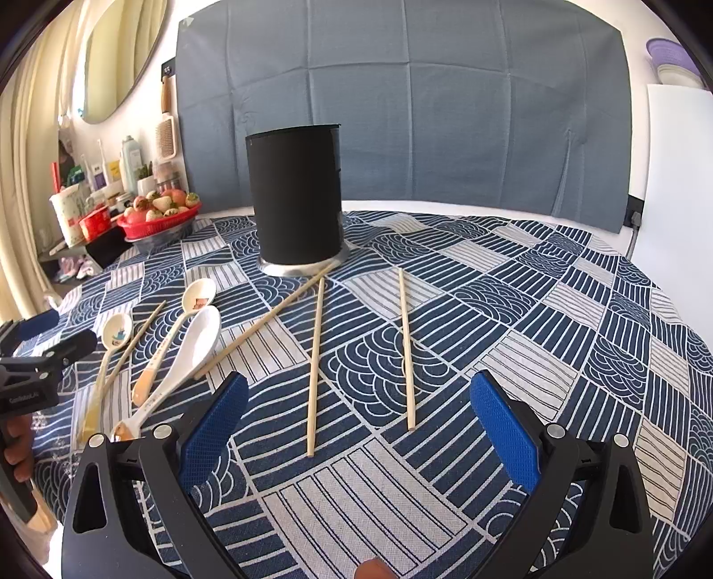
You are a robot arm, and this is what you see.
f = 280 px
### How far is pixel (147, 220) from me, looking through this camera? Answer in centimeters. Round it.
Pixel (147, 220) sits about 35 centimeters away.

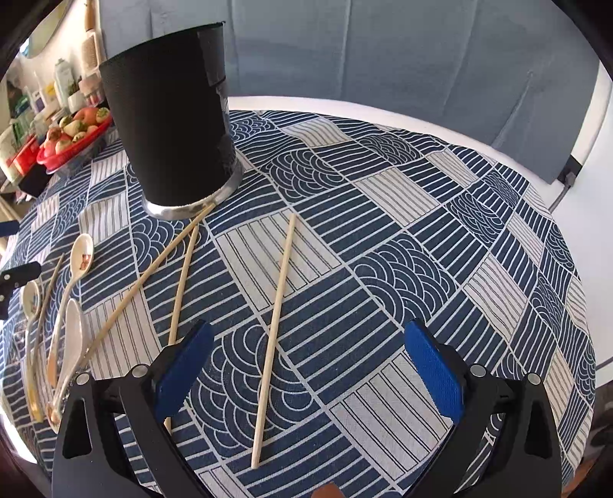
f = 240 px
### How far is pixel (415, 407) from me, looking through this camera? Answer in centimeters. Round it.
Pixel (415, 407) sits about 12 centimeters away.

